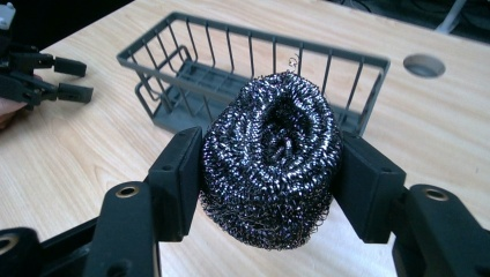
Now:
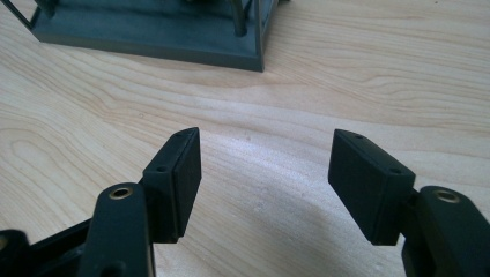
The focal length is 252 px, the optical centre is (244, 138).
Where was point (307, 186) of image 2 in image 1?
out of view
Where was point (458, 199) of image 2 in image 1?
on the gripper
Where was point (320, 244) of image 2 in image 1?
out of view
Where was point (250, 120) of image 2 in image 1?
[315, 249]
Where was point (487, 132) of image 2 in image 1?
out of view
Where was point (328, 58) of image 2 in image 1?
hidden
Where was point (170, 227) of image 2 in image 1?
on the gripper
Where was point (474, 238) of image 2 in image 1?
on the gripper
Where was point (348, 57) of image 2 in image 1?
hidden
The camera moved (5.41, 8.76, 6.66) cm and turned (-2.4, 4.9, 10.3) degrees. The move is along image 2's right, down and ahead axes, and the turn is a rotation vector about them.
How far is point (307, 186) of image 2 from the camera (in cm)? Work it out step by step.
Match in image 1: out of view, so can't triangulate
Depth by eye ≈ 13.2 cm
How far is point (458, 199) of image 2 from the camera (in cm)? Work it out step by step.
Match in image 1: it moves with the camera, so can't triangulate
Depth by eye ≈ 6.5 cm
